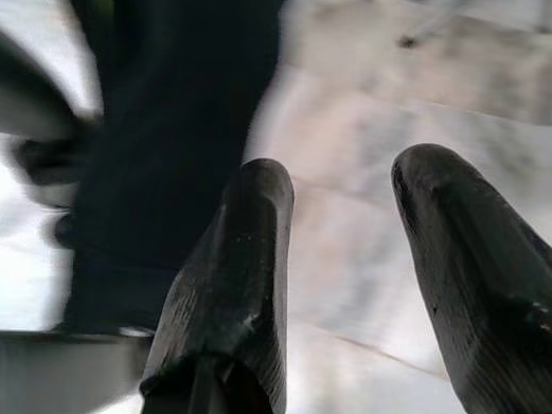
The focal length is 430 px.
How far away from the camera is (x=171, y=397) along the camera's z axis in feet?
0.24

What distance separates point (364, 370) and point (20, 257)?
71.5 centimetres

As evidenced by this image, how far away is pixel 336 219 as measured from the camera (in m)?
0.90

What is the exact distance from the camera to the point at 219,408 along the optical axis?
71 mm

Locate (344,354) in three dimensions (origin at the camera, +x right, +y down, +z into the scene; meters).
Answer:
(0.137, 0.290, 0.844)

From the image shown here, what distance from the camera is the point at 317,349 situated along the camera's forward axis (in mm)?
840

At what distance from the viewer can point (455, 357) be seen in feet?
0.23

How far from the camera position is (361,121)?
3.102 feet

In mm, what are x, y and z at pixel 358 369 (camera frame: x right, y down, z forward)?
(163, 318, 840)

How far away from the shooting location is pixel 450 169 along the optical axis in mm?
77

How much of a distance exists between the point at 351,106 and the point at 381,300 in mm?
431

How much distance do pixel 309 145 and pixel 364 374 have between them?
48.1 cm

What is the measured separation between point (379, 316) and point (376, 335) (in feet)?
0.12

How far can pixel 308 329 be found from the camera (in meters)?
0.85

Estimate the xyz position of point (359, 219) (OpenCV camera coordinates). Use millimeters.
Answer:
(179, 27, 901)

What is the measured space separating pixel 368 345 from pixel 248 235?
0.85m

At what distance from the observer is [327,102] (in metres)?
0.95
